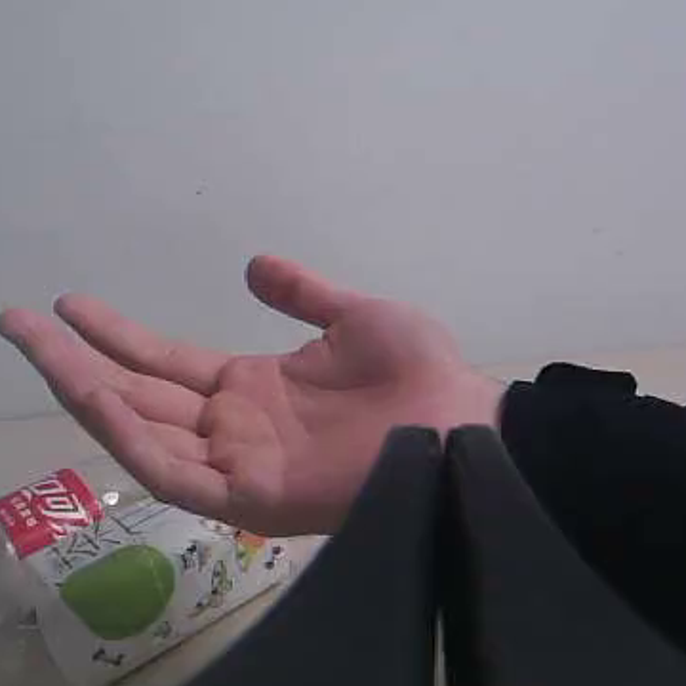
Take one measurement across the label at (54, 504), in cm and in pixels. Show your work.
Real size ~ 4.7 cm
Edges: (6, 531), (88, 487)
Size in the image = sqrt((88 - 6)**2 + (531 - 487)**2) = 93 px
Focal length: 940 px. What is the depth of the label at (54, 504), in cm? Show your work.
Depth = focal length * real size / size in the image = 940 * 4.7 / 93 = 47.5 cm
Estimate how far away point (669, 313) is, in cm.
70.5
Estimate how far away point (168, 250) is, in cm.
69.1
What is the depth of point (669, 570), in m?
0.231
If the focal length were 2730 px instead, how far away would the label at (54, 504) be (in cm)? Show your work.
Depth = focal length * real size / size in the image = 2730 * 4.7 / 93 = 138.0 cm
